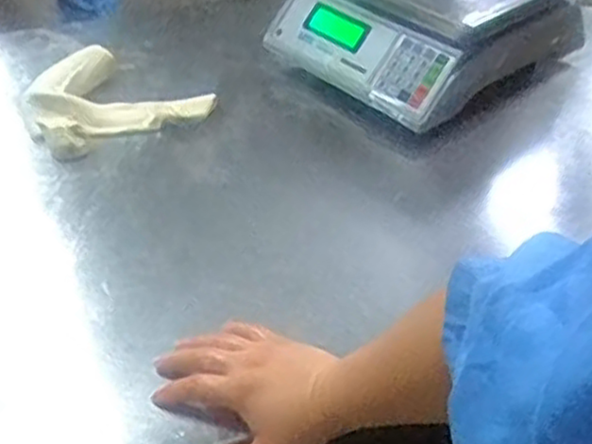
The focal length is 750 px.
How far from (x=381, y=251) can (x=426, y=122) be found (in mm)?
180

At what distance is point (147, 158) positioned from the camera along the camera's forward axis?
84.8 cm

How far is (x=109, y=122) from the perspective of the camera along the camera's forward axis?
88.2 cm

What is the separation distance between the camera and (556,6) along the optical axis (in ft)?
3.015

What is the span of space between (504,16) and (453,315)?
1.863 feet

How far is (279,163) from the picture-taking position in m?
0.845

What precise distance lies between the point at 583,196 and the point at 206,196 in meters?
0.434

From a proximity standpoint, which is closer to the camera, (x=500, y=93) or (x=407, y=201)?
(x=407, y=201)

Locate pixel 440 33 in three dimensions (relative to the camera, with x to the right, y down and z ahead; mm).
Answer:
(164, -213, 848)

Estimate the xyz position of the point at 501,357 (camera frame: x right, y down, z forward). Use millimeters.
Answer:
(90, 59, 324)

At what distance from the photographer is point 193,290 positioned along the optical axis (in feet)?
2.255

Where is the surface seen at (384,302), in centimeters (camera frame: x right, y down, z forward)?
(8.3, 7.5, 69.5)

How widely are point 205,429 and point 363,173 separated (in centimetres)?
36.7

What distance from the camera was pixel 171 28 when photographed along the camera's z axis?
1.108 meters

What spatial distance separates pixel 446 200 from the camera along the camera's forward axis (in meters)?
0.827

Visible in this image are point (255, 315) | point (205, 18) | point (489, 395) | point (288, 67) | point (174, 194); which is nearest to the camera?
point (489, 395)

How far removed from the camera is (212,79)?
98.2cm

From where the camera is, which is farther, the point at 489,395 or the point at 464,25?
the point at 464,25

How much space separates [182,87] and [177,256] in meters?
0.347

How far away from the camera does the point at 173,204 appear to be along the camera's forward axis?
78.2 cm

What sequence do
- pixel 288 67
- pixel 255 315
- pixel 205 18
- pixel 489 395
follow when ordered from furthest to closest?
1. pixel 205 18
2. pixel 288 67
3. pixel 255 315
4. pixel 489 395

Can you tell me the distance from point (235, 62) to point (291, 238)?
379 mm

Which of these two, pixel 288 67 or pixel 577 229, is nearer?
pixel 577 229
